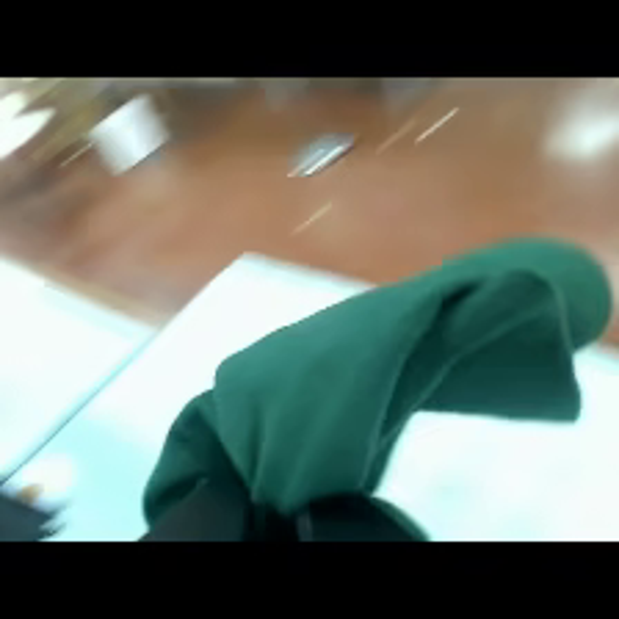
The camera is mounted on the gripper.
From where the picture was taken, the surface at (89,117) is about 4.9 ft away.
Depth-wise, the surface at (346,117) exceeds the surface at (595,227) by 1.4 ft.
The surface at (313,95) and the surface at (89,117) sit about 1.8 ft from each other.
Ranking the surface at (84,498) and the surface at (67,186) by depth, the farther comes out as the surface at (67,186).
The camera is separated from the surface at (313,95) by 4.3 ft.
The direct distance between the surface at (222,186) and the surface at (84,498) works out to 2.2 ft.
The camera sees the surface at (222,186) at a depth of 3.9 ft.
